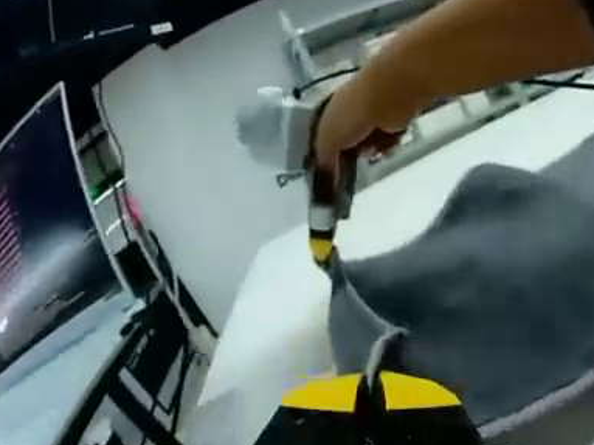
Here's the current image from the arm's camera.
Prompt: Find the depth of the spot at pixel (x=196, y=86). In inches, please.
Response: It's 101.2in away.

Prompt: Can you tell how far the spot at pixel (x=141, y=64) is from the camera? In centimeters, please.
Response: Its depth is about 247.4cm.

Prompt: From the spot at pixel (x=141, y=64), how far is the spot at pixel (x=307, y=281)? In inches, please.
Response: Close to 111.5in.

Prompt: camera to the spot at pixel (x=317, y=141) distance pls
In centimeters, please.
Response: Roughly 27.8cm from the viewpoint.

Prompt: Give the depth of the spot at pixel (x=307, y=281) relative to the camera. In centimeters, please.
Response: Estimated at 52.8cm.

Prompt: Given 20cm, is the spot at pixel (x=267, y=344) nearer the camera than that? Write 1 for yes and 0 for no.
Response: 0

